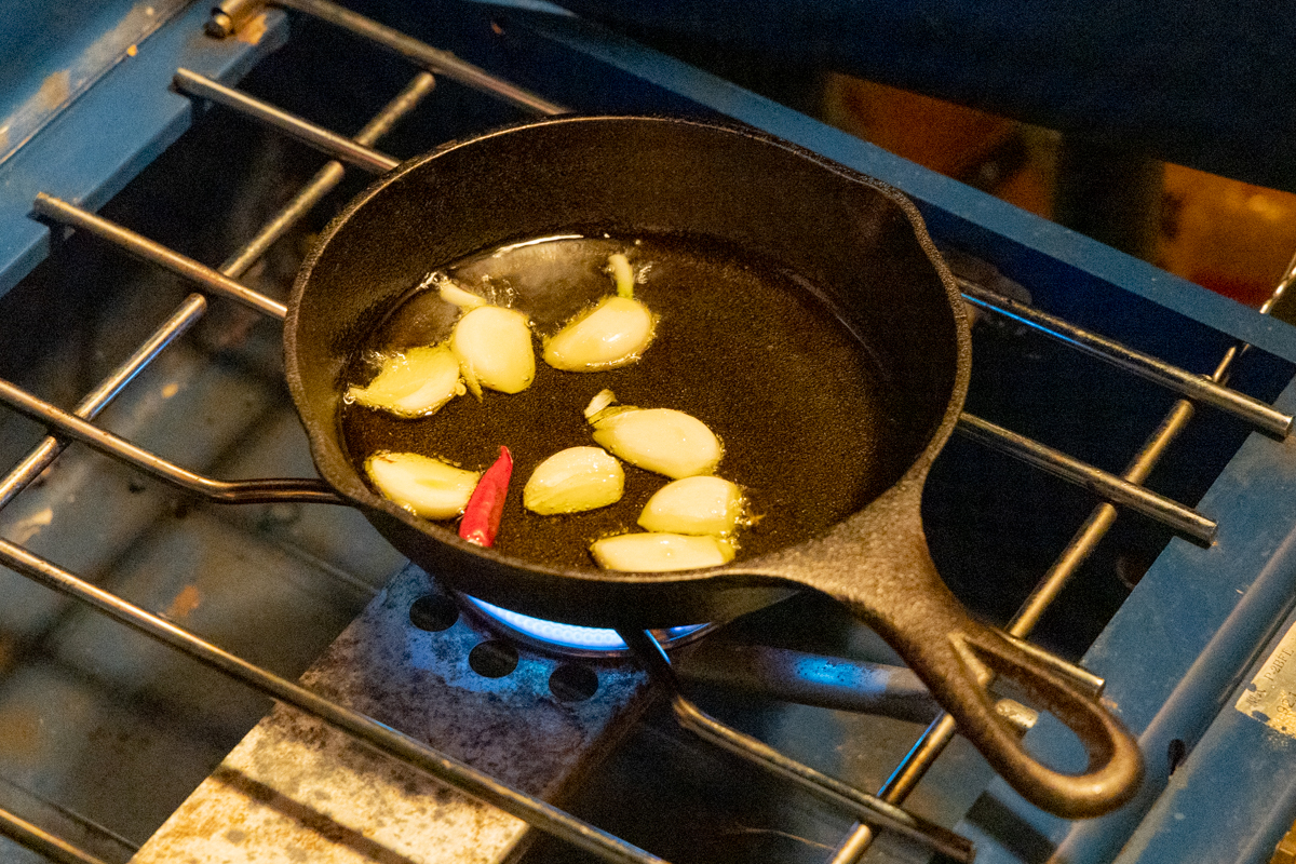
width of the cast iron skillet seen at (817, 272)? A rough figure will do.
16 cm

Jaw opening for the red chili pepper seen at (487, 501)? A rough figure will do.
1 cm

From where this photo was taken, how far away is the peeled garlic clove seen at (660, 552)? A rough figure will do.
44 cm

